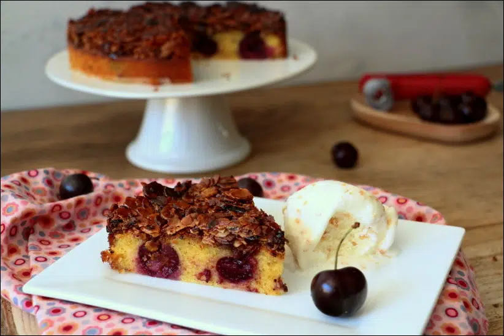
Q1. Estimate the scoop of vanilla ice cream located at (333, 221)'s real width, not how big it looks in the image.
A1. around 2.3 inches

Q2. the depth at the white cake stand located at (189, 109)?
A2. around 32.6 inches

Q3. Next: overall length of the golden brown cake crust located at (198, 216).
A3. around 3.5 inches

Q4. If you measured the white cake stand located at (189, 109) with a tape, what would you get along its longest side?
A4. around 8.5 inches

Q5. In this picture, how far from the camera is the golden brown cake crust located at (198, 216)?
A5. around 20.6 inches

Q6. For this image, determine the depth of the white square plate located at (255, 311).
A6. around 19.2 inches

